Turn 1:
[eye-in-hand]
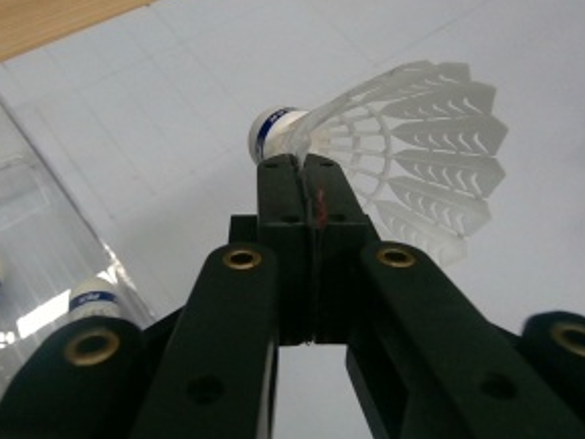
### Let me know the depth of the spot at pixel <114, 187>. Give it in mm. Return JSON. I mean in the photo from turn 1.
{"estimate_mm": 278}

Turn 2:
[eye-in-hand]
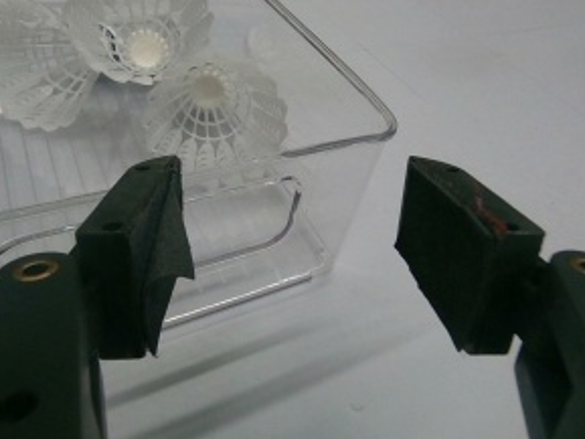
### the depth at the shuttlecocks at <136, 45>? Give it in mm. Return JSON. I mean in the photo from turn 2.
{"estimate_mm": 224}

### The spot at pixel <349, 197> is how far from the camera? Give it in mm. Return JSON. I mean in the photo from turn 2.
{"estimate_mm": 156}

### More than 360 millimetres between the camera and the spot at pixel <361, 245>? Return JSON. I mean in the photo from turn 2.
{"estimate": false}

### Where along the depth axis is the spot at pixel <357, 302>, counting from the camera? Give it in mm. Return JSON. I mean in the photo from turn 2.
{"estimate_mm": 186}

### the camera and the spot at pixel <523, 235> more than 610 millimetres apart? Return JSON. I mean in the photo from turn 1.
{"estimate": false}

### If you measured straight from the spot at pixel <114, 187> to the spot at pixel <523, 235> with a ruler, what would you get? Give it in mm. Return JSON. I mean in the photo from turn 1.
{"estimate_mm": 284}

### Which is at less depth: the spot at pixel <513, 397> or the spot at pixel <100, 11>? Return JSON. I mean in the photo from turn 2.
{"estimate": "spot at pixel <513, 397>"}

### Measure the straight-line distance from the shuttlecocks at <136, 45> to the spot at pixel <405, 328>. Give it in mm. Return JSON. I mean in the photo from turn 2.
{"estimate_mm": 190}

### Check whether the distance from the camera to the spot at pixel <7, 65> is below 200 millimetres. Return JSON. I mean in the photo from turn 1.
{"estimate": false}

